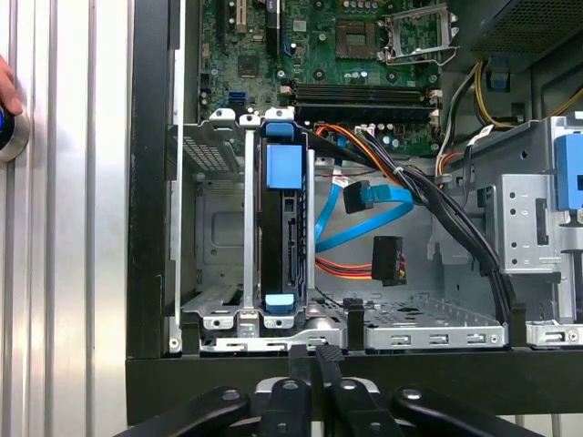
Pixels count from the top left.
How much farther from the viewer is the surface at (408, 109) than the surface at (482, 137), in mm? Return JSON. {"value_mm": 46}
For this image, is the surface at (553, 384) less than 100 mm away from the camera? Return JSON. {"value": false}
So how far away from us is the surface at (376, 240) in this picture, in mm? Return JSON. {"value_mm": 199}
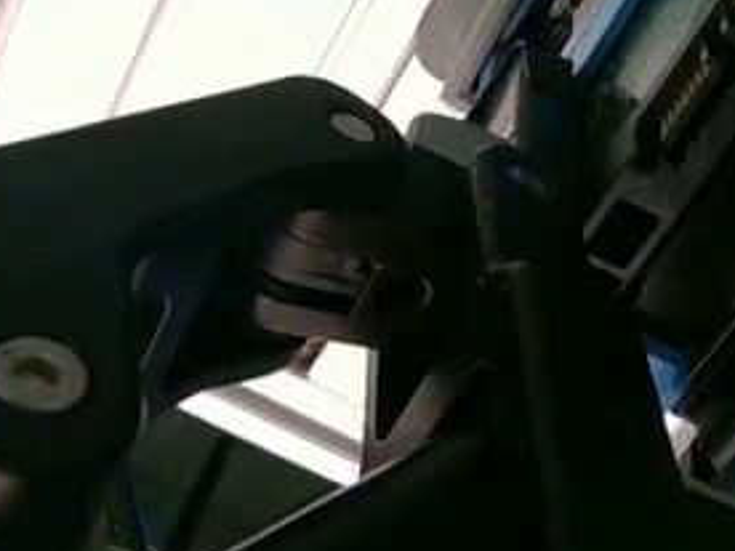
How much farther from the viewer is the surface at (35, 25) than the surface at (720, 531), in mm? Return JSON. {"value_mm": 222}
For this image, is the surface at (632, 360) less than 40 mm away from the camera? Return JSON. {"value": false}
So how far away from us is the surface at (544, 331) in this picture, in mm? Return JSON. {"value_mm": 89}
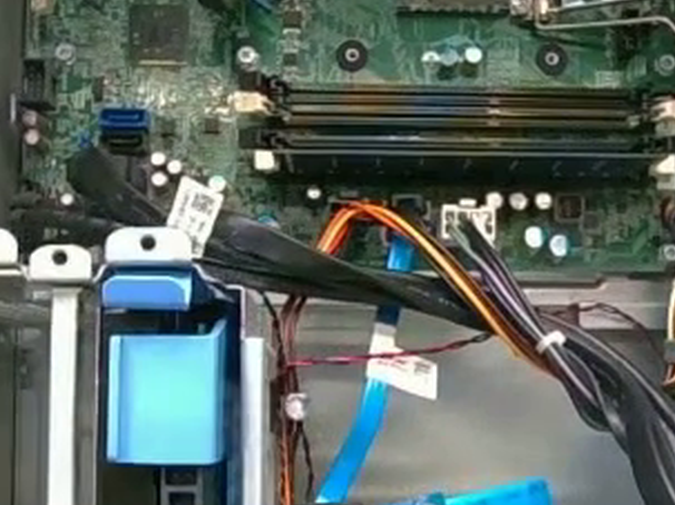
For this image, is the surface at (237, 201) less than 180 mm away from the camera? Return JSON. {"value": false}
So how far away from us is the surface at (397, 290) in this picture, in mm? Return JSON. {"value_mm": 266}
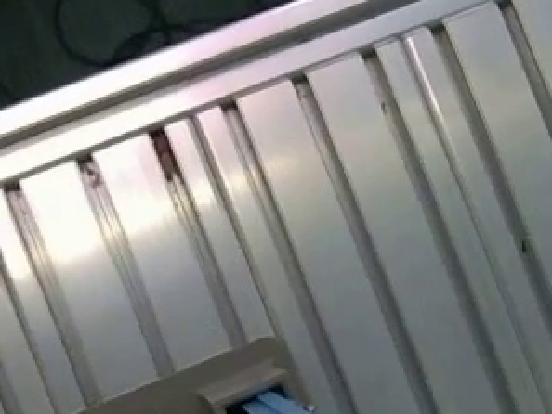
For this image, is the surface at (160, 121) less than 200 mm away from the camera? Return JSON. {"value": false}
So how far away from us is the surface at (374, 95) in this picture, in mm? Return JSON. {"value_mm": 410}
